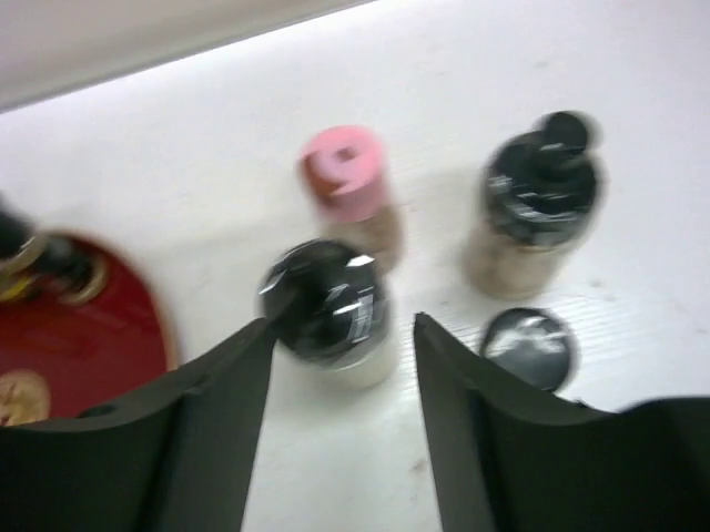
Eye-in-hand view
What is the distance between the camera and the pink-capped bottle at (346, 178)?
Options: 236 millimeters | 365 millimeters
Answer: 236 millimeters
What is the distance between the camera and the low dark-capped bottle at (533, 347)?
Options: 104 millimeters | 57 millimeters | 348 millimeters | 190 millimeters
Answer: 190 millimeters
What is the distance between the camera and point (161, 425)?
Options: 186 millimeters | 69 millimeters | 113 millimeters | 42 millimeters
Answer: 69 millimeters
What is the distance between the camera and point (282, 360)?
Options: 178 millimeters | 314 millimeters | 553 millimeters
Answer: 314 millimeters
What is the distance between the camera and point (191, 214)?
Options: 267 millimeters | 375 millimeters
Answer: 375 millimeters
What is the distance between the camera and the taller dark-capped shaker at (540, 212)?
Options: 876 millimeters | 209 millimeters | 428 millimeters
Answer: 209 millimeters
